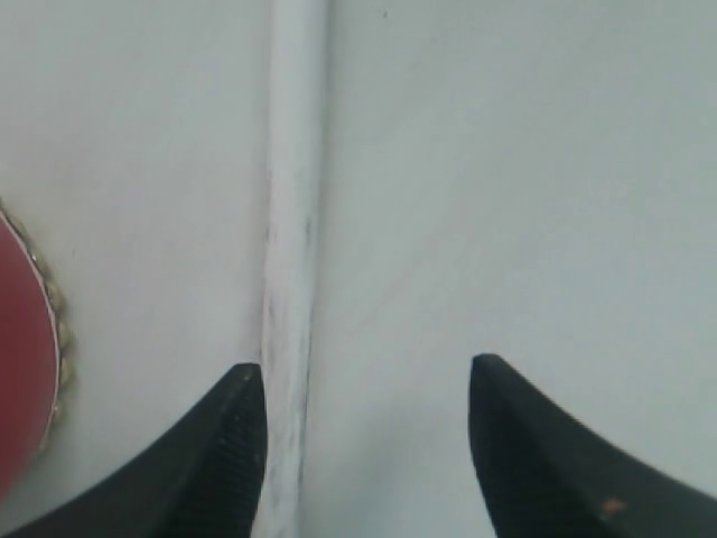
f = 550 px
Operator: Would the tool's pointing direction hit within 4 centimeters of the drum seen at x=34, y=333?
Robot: No
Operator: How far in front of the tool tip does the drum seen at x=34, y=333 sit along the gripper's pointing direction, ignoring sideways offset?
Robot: Roughly 3.3 centimeters
